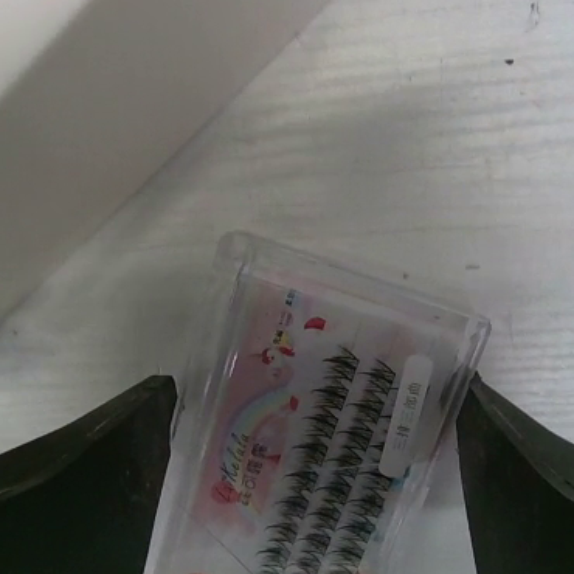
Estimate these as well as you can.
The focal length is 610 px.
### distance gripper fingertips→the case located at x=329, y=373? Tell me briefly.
The case located at x=329, y=373 sits 1.3 centimeters from the gripper's fingertips.

